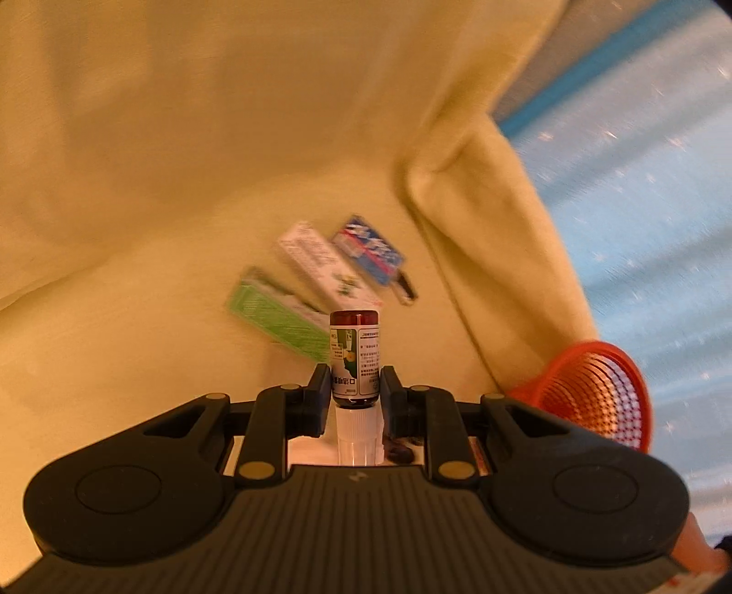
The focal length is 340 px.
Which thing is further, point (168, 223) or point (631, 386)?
point (631, 386)

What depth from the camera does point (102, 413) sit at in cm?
20.5

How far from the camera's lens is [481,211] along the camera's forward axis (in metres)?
0.400

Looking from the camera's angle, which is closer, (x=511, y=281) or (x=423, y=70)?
(x=423, y=70)

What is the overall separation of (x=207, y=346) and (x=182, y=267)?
0.244 feet

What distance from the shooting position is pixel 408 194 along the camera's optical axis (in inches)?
18.16

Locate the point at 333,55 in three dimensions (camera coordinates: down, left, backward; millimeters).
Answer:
(-145, 17, -175)

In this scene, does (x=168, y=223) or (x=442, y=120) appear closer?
(x=168, y=223)

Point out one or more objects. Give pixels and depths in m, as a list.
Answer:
- small bottle (356,365): 0.140 m
- yellow cloth (160,182): 0.199 m

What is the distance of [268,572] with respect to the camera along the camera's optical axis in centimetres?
3.6

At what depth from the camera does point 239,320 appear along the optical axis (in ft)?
0.978

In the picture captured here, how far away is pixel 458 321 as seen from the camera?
0.459 m

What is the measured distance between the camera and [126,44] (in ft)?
0.282

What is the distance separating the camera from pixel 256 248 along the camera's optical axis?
1.066 feet

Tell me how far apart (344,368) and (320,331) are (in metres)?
0.144

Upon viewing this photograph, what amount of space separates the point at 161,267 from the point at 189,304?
1.66 inches

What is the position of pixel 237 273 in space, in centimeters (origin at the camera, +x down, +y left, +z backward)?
(-1.8, 11.6, -30.9)

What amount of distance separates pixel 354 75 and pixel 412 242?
0.899ft
